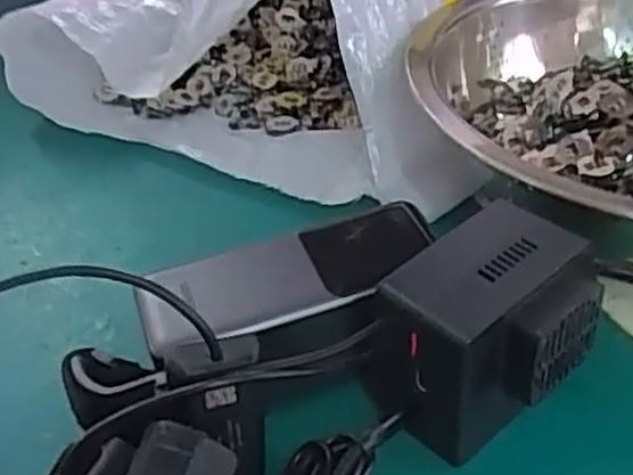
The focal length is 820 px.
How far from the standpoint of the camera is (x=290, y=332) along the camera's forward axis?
0.324 metres

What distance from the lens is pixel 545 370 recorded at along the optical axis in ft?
0.949

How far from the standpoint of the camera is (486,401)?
11.95 inches

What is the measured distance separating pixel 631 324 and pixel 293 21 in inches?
14.53

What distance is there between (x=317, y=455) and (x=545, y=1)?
328 mm

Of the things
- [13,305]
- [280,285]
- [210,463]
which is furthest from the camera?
[13,305]

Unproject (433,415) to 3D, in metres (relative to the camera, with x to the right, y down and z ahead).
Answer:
(0.045, 0.069, 0.311)

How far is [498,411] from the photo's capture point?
31.0 centimetres

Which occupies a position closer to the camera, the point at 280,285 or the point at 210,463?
the point at 210,463

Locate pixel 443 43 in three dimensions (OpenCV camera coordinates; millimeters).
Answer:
(68, -101, 439)

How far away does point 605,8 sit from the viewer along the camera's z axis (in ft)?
1.619

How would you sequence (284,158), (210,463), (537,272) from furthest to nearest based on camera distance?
(284,158) > (537,272) > (210,463)

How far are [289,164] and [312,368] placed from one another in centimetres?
21.2

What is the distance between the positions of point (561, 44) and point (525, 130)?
0.102m

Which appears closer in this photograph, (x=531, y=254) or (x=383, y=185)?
(x=531, y=254)

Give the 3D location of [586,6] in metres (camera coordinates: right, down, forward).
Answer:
(0.159, -0.135, 0.485)

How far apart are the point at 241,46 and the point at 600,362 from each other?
14.36 inches

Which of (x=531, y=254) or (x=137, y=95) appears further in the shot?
(x=137, y=95)

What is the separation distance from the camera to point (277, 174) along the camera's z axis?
46.8 centimetres

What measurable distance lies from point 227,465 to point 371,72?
0.756ft

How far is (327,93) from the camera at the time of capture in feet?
1.811

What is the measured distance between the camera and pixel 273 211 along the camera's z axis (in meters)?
0.475

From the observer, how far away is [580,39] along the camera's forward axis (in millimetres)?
471
